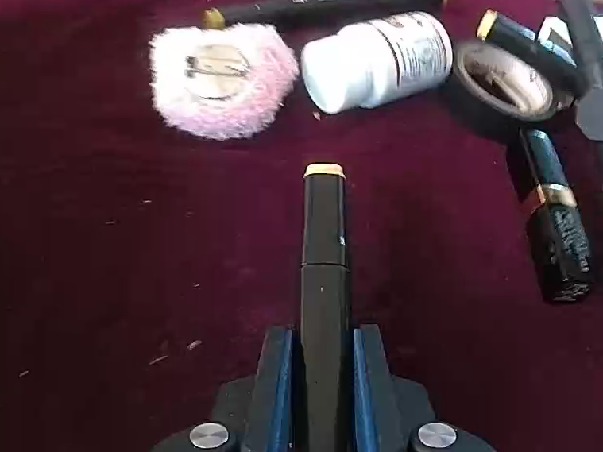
**Question:** Locate a white bottle and estimate the distance from the camera (cm). Format: JSON
**Answer:** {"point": [378, 60], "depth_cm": 18.6}

**Question:** Do you see a tape roll anywhere? Format: JSON
**Answer:** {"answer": true}

**Question:** Point to the maroon cloth. Format: JSON
**Answer:** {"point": [124, 239]}

